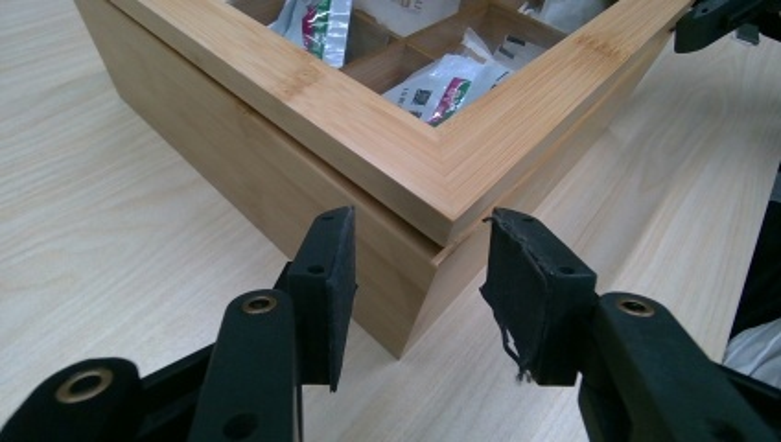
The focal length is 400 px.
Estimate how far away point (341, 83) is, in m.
0.123
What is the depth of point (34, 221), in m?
0.184
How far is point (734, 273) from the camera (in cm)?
21.3
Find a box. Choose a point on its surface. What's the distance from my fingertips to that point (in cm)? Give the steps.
Where the fingertips would meet: at (424, 247), depth ≈ 11.4 cm
Box: at (282, 124), depth ≈ 12.2 cm
Ahead = object depth - fingertip depth = 12.2 - 11.4 = 0.8 cm
Right of the fingertips ≈ -4.3 cm
Down from the fingertips ≈ -3.7 cm
Distance = √(ahead² + right² + down²) = √(0.8² + (-4.3)² + (-3.7)²) = 5.7 cm
